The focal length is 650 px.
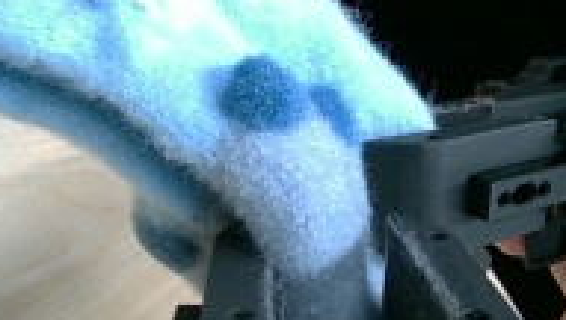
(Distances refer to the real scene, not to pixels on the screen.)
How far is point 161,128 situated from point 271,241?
0.065 ft

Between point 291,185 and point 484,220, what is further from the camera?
point 484,220

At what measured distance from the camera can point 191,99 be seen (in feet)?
0.273

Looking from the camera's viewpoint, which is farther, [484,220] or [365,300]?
[484,220]

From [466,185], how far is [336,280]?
0.054 m

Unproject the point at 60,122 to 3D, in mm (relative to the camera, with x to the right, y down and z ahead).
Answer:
(-29, -5, 85)

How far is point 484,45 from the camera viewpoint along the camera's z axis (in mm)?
518

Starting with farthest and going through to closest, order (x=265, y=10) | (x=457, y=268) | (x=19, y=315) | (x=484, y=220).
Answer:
1. (x=19, y=315)
2. (x=484, y=220)
3. (x=265, y=10)
4. (x=457, y=268)

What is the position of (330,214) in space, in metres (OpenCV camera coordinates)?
(0.006, 0.007, 0.084)

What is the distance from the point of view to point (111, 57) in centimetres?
8.2

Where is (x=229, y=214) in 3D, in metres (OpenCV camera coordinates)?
(-0.007, 0.008, 0.086)

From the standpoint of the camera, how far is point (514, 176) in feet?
0.411

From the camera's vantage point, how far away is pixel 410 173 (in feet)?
0.388

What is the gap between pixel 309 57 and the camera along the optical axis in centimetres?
9.8

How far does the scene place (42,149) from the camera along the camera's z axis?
0.236 metres

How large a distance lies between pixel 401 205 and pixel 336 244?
1.59 inches

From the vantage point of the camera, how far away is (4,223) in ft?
0.683

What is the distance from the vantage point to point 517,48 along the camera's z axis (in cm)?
50.8

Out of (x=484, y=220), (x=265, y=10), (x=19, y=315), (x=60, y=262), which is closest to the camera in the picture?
(x=265, y=10)

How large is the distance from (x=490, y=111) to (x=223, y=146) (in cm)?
8.8

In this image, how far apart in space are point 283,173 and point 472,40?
18.58 inches
